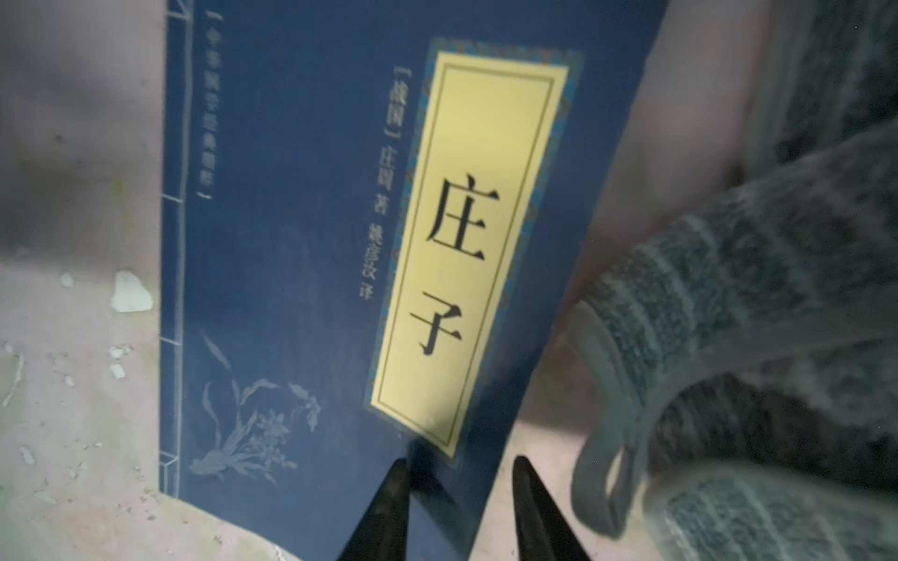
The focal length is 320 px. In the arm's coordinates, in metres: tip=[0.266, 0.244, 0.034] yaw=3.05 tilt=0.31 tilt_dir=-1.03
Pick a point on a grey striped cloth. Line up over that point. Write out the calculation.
Grey striped cloth: pixel (778, 292)
Where the gripper would land: (453, 454)
Offset right in the picture ≈ 0.074 m
Offset up in the picture ≈ 0.054 m
Picture right, in the arm's axes = (cos(yaw), sin(yaw)) = (cos(3.05), sin(3.05)) = (-0.996, 0.091)
Picture up, in the arm's axes = (-sin(yaw), cos(yaw)) = (-0.091, -0.996)
Move = offset right * picture right + offset up * picture up = 0.074 * (-0.996, 0.091) + 0.054 * (-0.091, -0.996) = (-0.079, -0.047) m
Goal = tip + move = (0.266, 0.244) + (-0.079, -0.047) = (0.187, 0.197) m
Length of the move = sqrt((-0.079)^2 + (-0.047)^2) = 0.092 m
Lined up already (within 0.02 m)? 0.092 >= 0.02, so no
